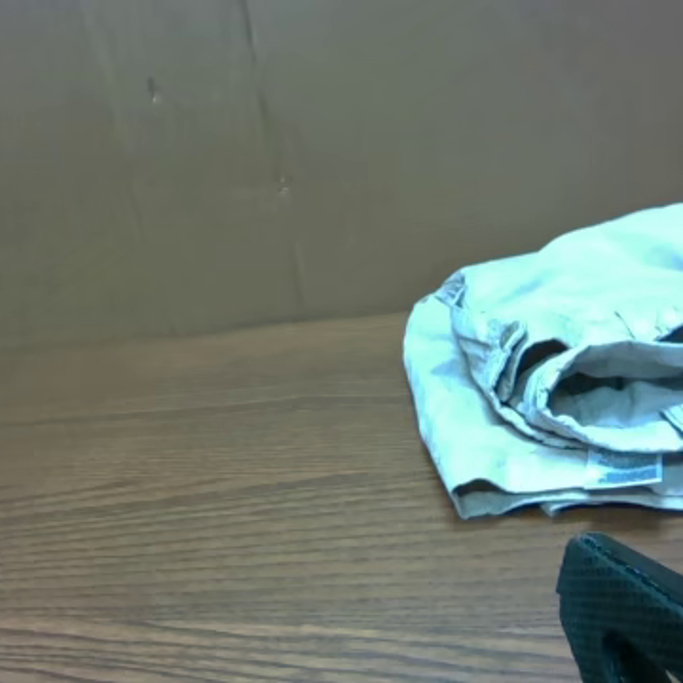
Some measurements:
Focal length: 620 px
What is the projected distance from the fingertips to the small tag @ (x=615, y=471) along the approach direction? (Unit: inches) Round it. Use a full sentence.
Along the gripper's pointing direction, the small tag @ (x=615, y=471) lies ahead of the fingertips by 8 in.
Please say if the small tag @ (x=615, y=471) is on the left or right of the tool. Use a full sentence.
From the hand's current position, the small tag @ (x=615, y=471) is to the right.
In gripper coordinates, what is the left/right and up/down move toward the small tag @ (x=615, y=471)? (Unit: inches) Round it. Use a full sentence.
Aligning the claw with the small tag @ (x=615, y=471) in the end effector's frame takes 7 in right and 5 in down.
